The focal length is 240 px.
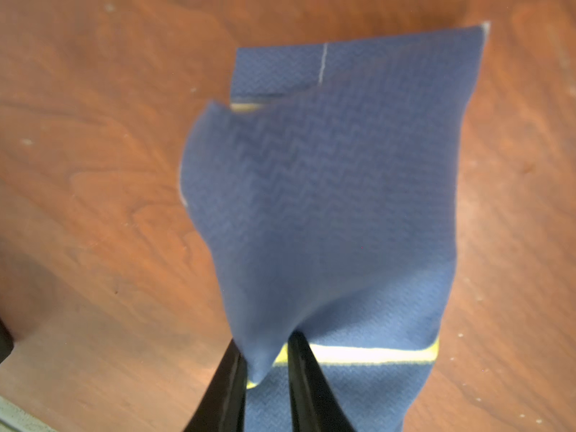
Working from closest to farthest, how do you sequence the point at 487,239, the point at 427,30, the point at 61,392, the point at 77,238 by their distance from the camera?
the point at 427,30, the point at 487,239, the point at 77,238, the point at 61,392

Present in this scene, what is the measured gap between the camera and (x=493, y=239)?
0.328 feet

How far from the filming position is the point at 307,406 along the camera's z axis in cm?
6.7

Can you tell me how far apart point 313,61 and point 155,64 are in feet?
0.20

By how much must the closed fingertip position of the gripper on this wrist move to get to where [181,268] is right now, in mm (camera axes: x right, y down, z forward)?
(-59, -20, 46)

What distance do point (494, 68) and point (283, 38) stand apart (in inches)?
2.55

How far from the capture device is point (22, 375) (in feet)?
0.96

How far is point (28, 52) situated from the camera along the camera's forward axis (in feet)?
0.32

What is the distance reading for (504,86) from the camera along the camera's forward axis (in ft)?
0.25

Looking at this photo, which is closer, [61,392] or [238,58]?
[238,58]

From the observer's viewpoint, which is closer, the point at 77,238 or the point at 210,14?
the point at 210,14

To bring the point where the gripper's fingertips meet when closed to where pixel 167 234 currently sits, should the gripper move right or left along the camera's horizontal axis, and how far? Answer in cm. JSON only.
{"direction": "left", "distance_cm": 6.2}

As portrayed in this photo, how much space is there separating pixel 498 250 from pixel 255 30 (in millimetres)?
120

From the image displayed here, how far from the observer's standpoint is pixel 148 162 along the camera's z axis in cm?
11.2

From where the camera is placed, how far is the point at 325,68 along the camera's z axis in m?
0.08

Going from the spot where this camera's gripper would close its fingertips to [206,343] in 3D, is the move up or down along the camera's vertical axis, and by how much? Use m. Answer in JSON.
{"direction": "down", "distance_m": 0.036}

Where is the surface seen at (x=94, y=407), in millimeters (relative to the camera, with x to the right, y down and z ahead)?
(-243, 223, 289)

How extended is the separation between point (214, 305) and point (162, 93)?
4.49 inches

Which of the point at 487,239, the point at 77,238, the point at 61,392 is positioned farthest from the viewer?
the point at 61,392

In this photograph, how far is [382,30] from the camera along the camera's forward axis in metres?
0.07

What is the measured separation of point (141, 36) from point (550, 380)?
9.19 inches

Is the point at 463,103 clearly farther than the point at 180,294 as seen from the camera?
No

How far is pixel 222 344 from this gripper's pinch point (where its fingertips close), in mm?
92

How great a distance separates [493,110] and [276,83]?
0.07 meters

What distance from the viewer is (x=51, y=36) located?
0.09 m

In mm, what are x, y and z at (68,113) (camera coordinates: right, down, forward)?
(-105, -45, 108)

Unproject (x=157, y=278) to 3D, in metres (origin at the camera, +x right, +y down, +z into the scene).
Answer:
(-0.084, 0.038, 0.151)
